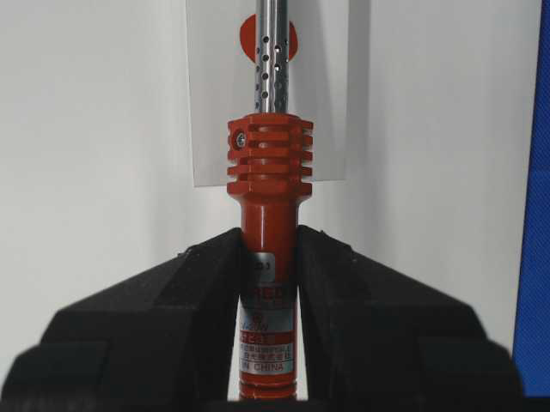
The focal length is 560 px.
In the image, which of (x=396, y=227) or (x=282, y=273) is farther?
(x=396, y=227)

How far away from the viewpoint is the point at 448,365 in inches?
2.87

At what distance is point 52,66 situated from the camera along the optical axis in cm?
20.0

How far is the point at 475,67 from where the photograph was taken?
22.3 cm

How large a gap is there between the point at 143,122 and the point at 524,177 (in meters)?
0.16

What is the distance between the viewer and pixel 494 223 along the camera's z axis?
0.24m

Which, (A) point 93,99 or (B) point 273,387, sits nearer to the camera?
(B) point 273,387

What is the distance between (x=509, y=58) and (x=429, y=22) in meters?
0.04

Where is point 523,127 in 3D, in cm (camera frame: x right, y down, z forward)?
(10.4, -3.6, 23.1)

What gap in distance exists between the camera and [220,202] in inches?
8.69

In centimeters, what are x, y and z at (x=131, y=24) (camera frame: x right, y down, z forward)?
(-5.0, -6.8, 20.1)

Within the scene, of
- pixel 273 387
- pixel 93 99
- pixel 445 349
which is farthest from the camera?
pixel 93 99

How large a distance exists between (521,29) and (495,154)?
0.05 meters

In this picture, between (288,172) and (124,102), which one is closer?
(288,172)

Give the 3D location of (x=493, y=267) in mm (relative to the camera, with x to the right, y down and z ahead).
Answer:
(97, 23, 245)

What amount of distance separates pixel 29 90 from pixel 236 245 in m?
0.11

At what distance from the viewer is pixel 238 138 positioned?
15.6cm

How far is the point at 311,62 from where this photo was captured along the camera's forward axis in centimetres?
18.8

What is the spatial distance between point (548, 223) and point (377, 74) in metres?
0.10

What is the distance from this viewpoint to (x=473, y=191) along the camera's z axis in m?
0.23

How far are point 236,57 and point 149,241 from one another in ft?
0.26

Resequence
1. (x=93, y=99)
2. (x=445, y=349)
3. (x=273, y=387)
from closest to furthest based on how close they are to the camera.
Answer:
(x=445, y=349) → (x=273, y=387) → (x=93, y=99)

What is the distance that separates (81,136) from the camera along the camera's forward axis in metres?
0.21
